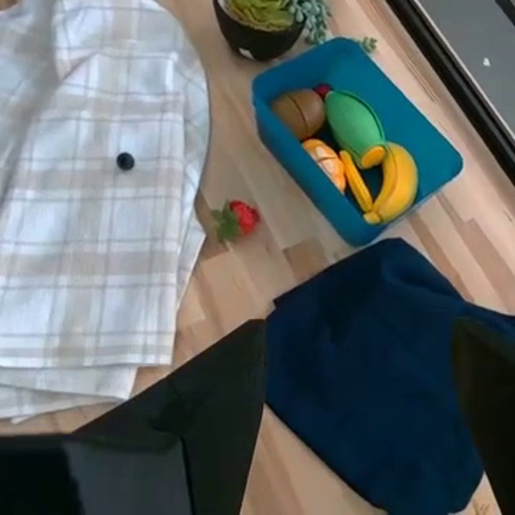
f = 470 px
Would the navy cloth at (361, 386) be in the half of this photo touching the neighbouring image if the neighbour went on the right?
yes
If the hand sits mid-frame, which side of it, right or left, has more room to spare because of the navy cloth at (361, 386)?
left
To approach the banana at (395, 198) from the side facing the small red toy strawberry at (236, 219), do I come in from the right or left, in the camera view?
left
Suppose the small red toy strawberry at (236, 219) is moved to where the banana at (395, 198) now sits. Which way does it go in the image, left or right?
right
